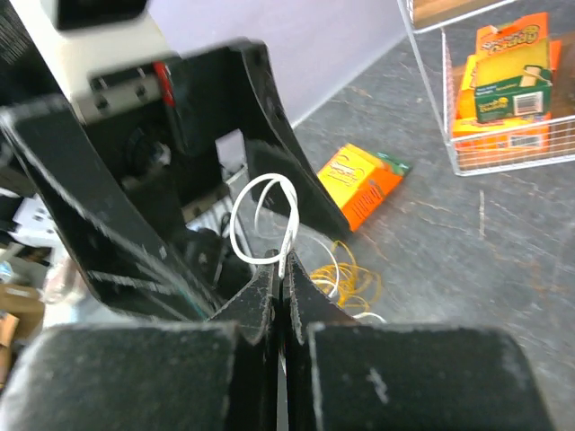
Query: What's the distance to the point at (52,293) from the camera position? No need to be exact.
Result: 788 mm.
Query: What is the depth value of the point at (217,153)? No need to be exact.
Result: 220 mm.
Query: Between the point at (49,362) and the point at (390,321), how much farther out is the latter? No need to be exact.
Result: 404 mm.
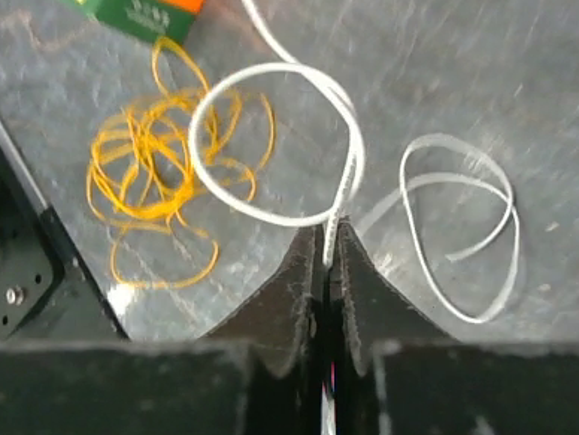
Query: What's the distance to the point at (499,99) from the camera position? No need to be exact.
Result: 257 mm.
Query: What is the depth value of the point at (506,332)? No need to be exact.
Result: 250 mm.
